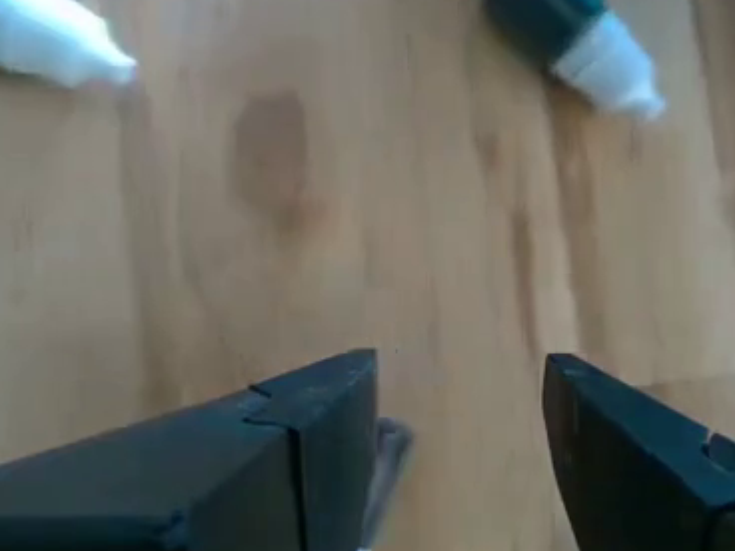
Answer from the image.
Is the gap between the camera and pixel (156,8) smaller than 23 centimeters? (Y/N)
Y.
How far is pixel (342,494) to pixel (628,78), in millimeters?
Around 112 millimeters.
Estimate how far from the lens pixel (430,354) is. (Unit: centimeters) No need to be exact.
Around 14 centimeters.
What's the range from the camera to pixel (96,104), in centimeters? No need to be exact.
Around 14 centimeters.
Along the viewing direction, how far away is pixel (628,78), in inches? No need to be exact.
Around 6 inches.
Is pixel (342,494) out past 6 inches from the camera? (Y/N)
N.
